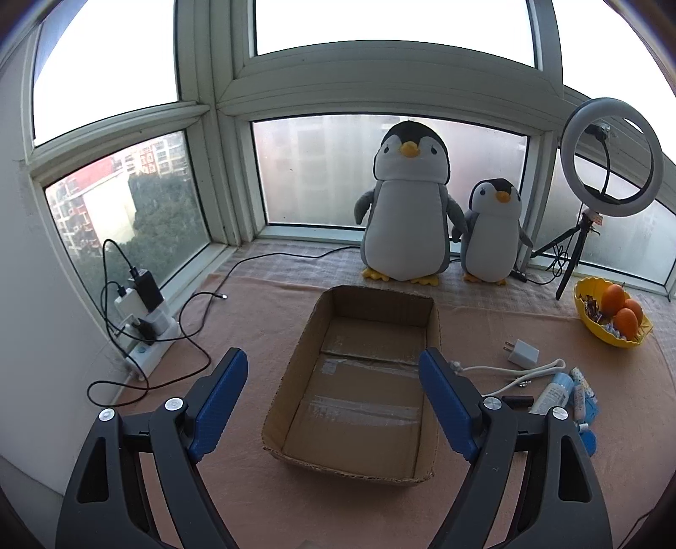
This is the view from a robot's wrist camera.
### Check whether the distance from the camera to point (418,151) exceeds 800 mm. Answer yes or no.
no

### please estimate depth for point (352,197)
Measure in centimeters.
It's about 58.9 cm away.

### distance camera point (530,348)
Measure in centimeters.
It's 31.5 cm away.

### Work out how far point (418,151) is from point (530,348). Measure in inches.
Just about 14.5 in.

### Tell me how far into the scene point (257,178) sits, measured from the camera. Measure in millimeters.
The depth is 608 mm.

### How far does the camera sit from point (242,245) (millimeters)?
About 656 mm from the camera.

